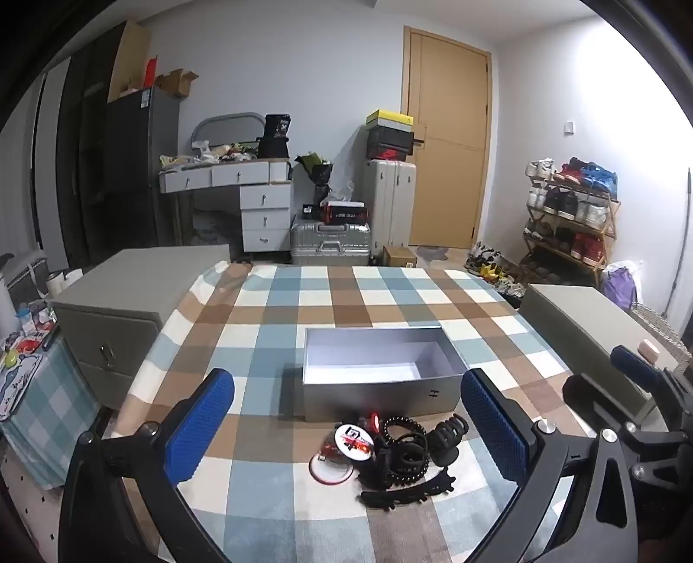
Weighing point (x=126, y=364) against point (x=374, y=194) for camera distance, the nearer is point (x=126, y=364).
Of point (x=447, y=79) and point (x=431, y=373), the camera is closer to point (x=431, y=373).
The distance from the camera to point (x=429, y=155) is 2.0 m.
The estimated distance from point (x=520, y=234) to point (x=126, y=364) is 2.5 m.
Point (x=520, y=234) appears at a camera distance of 1.8 m.
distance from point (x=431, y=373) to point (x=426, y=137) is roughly 2.2 m
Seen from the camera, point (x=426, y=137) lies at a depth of 1.9 m.
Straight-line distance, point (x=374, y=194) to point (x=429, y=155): 0.9 m.
